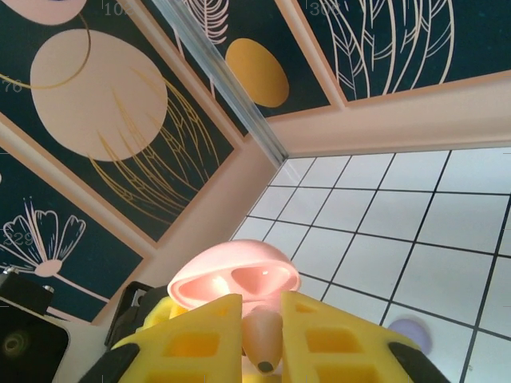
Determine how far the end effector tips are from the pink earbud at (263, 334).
1.0 cm
